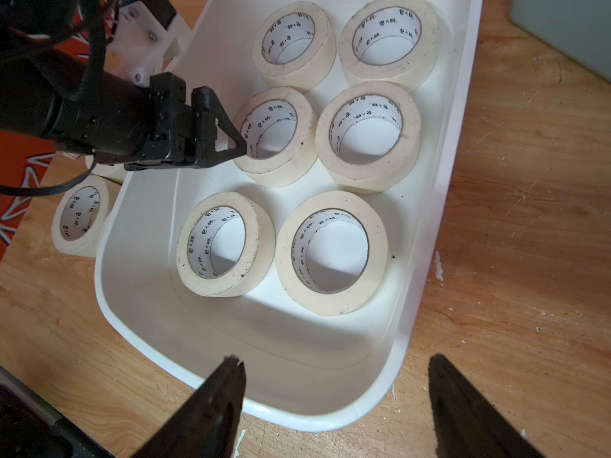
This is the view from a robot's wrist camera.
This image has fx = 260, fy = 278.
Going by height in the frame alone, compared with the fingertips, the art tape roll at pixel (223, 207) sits higher.
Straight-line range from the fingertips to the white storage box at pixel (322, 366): 0.172 m.
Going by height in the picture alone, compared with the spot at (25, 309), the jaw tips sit lower.
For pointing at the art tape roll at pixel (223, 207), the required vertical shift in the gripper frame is down.
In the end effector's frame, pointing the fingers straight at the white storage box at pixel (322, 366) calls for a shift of 0.012 m left and 0.139 m down.
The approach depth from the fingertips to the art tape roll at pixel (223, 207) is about 0.219 m.
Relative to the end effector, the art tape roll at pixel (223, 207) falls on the left.
